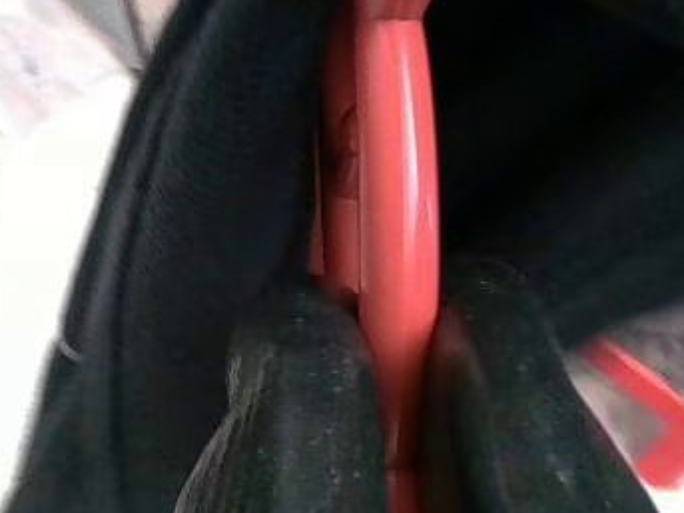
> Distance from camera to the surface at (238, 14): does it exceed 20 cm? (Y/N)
N
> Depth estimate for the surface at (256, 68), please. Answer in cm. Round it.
10
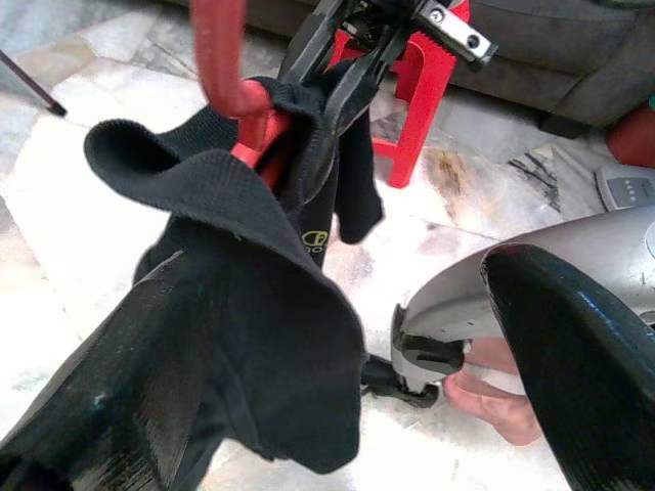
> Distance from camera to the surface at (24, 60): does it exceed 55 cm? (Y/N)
Y
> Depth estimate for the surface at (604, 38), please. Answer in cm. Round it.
98
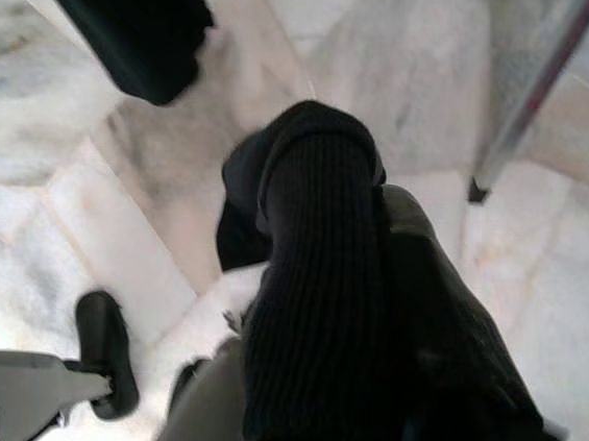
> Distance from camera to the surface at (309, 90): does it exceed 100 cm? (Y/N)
N
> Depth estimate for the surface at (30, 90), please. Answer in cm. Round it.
67
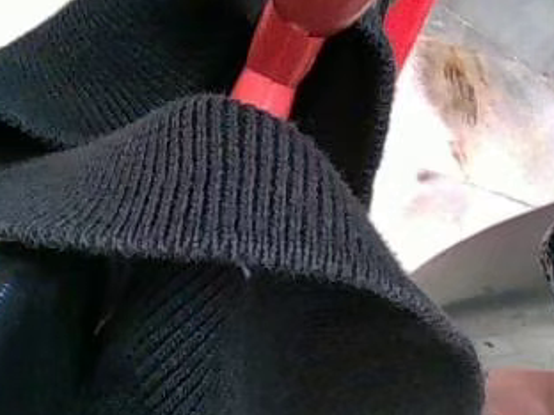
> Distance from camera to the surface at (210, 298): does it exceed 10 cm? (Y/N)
N
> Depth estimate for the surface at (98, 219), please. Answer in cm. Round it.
7
